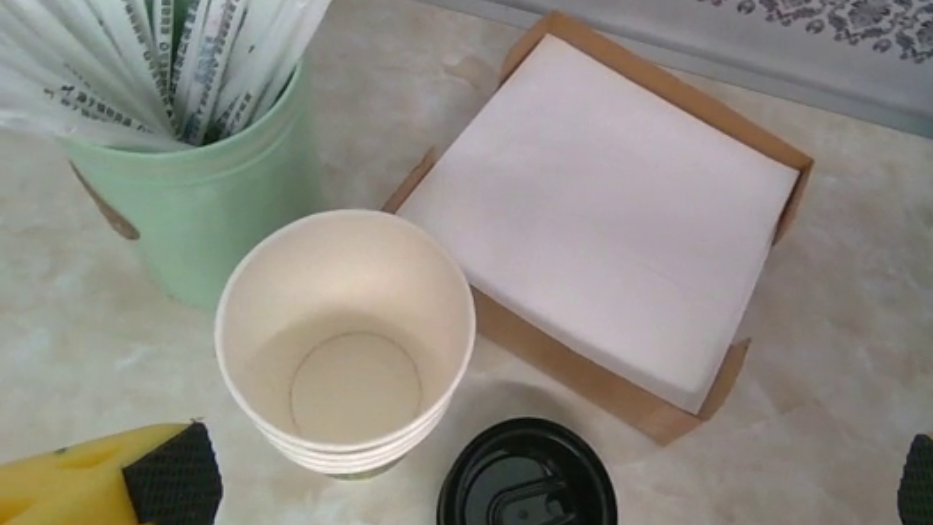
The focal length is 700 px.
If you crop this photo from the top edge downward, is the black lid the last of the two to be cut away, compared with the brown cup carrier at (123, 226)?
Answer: yes
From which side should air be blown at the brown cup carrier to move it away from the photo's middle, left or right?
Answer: right
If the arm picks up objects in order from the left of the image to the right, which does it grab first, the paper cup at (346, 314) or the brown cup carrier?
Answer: the brown cup carrier
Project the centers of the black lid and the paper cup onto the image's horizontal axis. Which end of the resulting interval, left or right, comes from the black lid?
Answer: right
